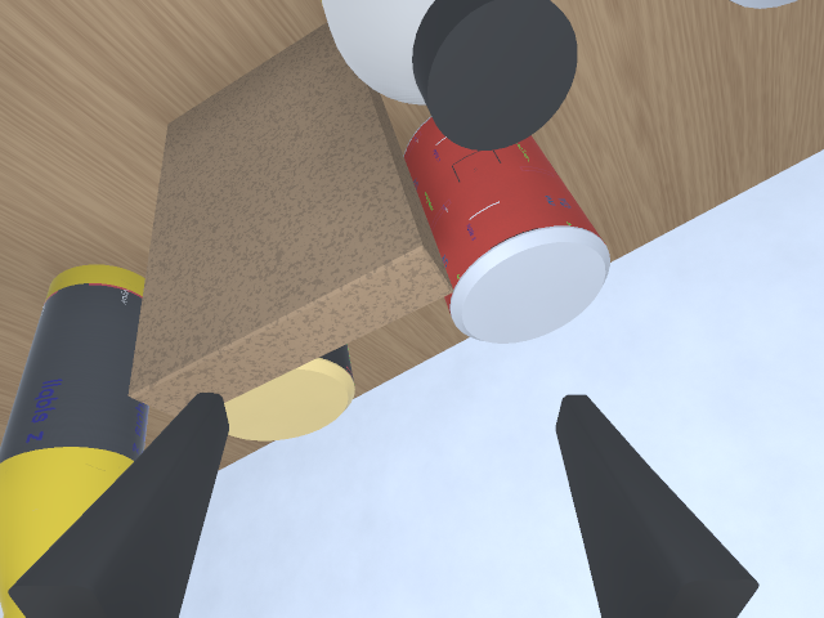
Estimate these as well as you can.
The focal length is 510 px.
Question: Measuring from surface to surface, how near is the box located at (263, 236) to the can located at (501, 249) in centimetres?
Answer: 4

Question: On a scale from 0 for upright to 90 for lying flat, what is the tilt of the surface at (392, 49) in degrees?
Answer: 28

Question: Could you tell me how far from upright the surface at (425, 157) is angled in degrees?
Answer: 0

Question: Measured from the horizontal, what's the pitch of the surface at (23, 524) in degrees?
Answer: 66

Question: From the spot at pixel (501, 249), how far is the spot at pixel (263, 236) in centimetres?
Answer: 9

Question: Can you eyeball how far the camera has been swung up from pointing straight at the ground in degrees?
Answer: 52

